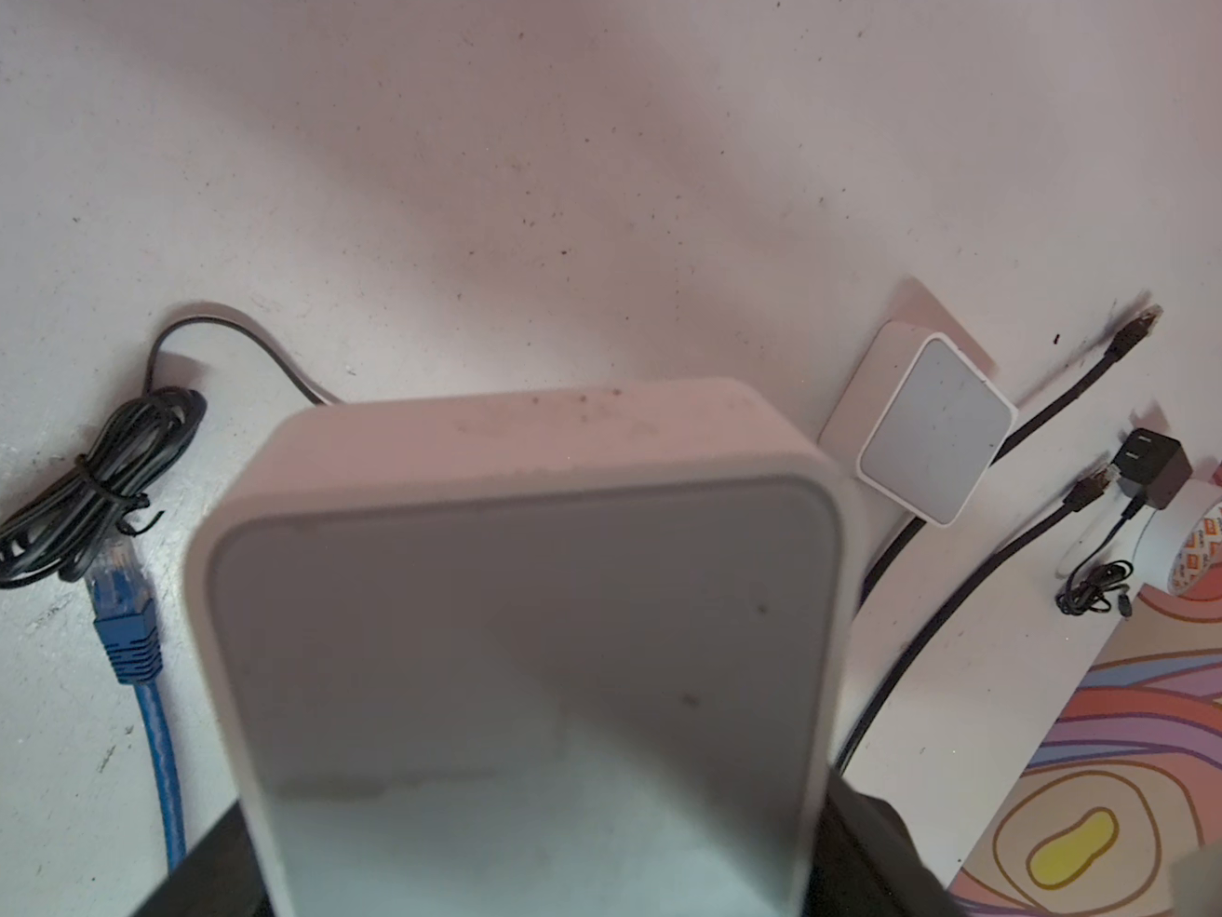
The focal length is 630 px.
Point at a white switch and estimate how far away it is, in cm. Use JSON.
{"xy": [518, 608], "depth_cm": 6.4}
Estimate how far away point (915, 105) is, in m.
0.256
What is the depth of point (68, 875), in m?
0.211
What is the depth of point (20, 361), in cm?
15.8
